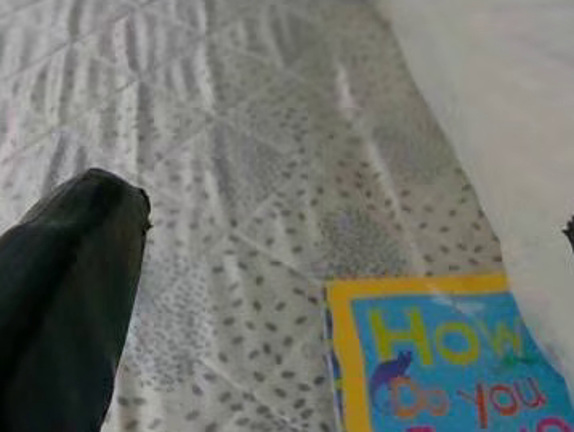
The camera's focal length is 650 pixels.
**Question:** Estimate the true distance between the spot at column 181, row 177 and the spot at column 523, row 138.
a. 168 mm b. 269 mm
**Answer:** b.

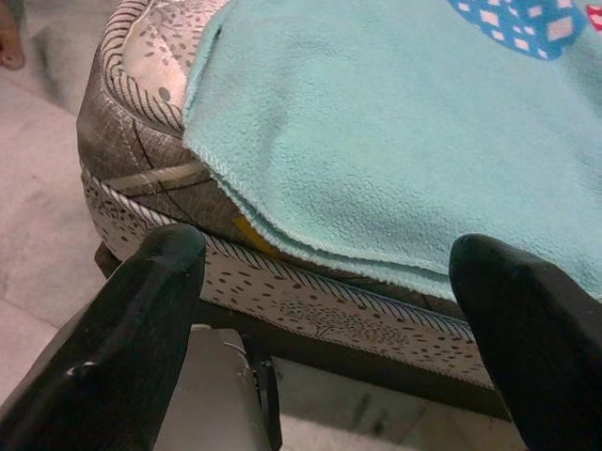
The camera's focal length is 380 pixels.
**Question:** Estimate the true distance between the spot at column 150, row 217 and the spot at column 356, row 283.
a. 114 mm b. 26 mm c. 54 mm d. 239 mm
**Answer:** a.

